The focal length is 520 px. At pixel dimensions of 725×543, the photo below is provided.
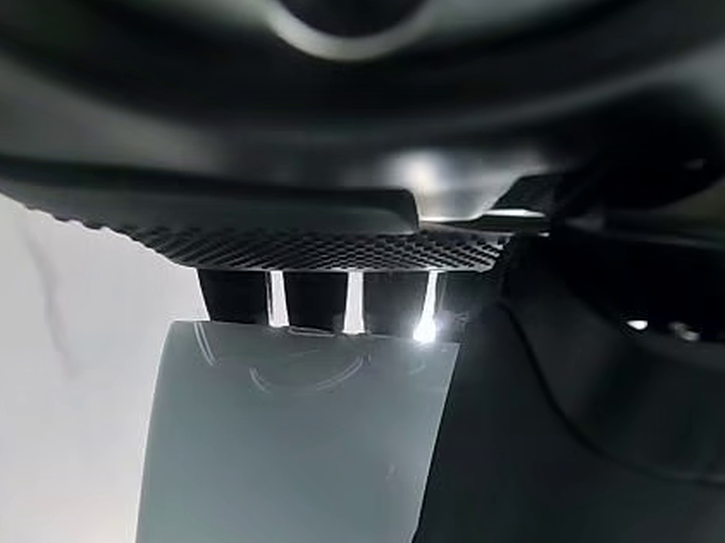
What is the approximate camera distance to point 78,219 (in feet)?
0.231

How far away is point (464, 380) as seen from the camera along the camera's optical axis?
74 mm

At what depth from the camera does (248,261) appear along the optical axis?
9.8 cm

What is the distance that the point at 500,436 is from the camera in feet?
0.223

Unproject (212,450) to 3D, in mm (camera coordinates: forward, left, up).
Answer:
(97, 29, -34)

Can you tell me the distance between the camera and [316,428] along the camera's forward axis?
0.329 feet

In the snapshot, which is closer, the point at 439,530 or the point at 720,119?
the point at 720,119

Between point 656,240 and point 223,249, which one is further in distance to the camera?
point 223,249

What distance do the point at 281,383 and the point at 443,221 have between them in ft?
0.162

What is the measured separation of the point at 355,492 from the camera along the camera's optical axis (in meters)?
0.096

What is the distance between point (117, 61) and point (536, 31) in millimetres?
39

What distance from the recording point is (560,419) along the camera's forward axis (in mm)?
62

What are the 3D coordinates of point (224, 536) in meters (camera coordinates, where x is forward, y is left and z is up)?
(0.092, 0.026, -0.049)

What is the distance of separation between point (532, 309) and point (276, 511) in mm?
62

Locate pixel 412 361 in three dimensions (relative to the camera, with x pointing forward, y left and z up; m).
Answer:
(0.110, -0.011, -0.019)

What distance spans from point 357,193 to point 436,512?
5.1cm

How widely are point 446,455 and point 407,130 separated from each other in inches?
1.88

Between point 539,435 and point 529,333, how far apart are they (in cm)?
1.3

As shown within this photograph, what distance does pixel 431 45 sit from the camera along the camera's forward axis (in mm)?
53

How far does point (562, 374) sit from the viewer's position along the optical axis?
0.061 m

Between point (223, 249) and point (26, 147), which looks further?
point (223, 249)
